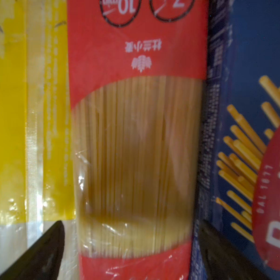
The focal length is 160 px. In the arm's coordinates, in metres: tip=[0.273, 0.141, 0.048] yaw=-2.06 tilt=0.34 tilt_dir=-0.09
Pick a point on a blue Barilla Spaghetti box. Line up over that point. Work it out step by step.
Blue Barilla Spaghetti box: at (277, 109)
Where the gripper would land: (127, 224)
Error right in the image ≈ 0.072 m
Error up in the image ≈ 0.067 m
Image right, in the arm's axes = (cos(yaw), sin(yaw)) = (cos(-2.06), sin(-2.06)) = (-0.470, -0.883)
Image up, in the arm's axes = (-sin(yaw), cos(yaw)) = (0.883, -0.470)
Move = error right × image right + error up × image up = 0.072 × (-0.470, -0.883) + 0.067 × (0.883, -0.470) = (0.025, -0.095) m
Goal = tip + move = (0.273, 0.141) + (0.025, -0.095) = (0.298, 0.046) m
Distance to move = √(0.025² + (-0.095)²) = 0.098 m
Lined up already (within 0.02 m)? 0.098 ≥ 0.02, so no
